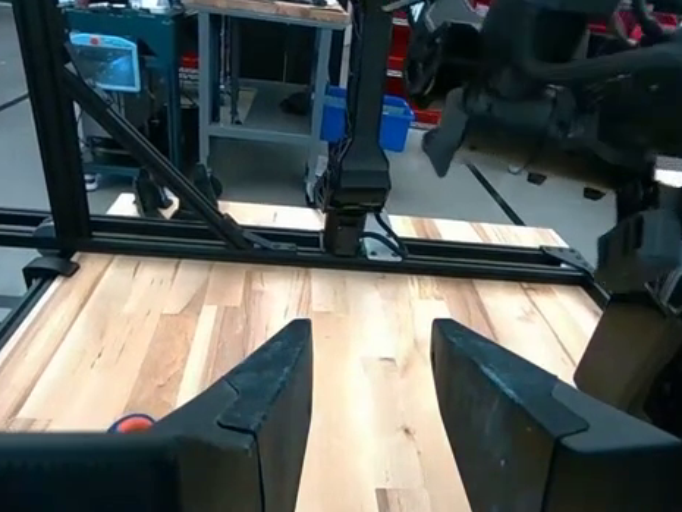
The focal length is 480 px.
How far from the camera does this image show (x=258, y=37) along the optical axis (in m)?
2.98

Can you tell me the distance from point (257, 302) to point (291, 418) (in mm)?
510

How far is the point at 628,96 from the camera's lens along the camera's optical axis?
0.898 ft

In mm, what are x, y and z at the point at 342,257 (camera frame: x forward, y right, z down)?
(665, 1, 2)

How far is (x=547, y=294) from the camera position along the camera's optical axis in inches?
27.09

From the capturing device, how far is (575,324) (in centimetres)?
62.9

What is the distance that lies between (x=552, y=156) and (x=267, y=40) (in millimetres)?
3056

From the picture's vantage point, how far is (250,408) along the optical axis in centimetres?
6.4

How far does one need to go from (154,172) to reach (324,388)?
33.4 cm

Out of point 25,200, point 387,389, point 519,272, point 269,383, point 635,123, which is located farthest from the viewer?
point 25,200

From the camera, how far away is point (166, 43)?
2.17 meters

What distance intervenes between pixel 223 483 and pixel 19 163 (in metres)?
3.18

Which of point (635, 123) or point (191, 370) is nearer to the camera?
point (635, 123)

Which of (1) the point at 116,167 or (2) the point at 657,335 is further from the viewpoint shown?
(1) the point at 116,167

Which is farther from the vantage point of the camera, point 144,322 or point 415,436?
point 144,322

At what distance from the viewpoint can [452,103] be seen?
322 millimetres

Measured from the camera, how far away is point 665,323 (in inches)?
13.93

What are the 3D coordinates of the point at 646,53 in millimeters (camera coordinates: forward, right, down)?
(261, 166, -110)

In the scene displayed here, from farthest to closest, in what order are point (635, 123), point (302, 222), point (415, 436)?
point (302, 222)
point (415, 436)
point (635, 123)

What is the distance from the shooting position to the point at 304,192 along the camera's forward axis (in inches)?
103.22

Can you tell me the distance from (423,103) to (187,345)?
0.34 metres

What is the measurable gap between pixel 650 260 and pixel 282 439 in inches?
10.68

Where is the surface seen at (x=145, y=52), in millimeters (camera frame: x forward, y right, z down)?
(2191, -923, -962)
